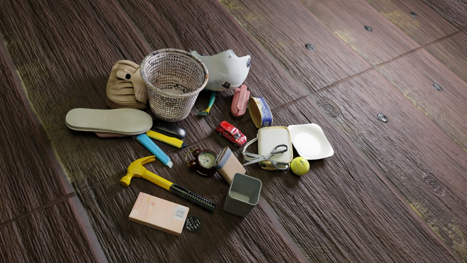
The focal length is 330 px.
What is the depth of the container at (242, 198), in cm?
103.7
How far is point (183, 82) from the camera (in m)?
1.315
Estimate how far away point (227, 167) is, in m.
1.091
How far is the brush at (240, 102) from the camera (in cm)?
131.0
